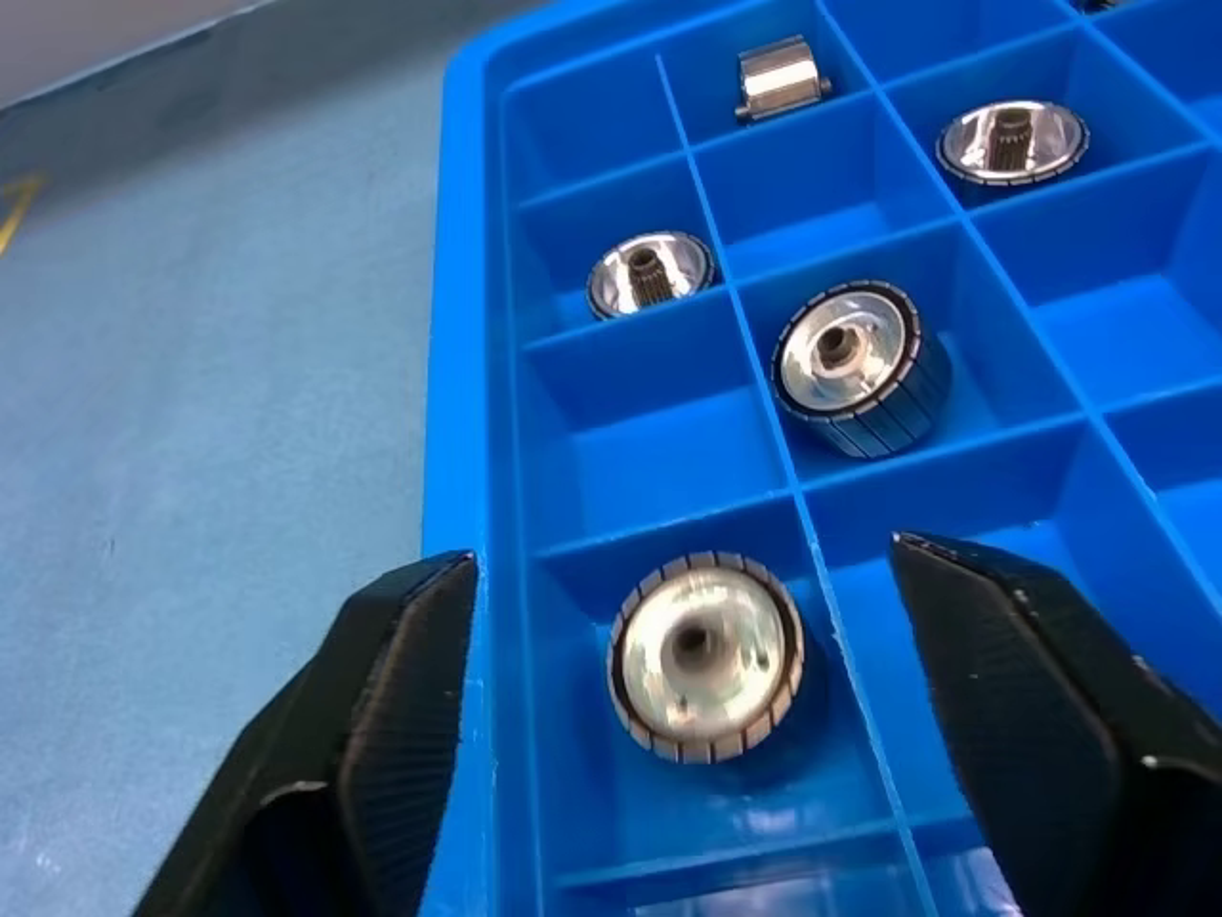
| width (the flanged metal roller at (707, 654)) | 36 mm |
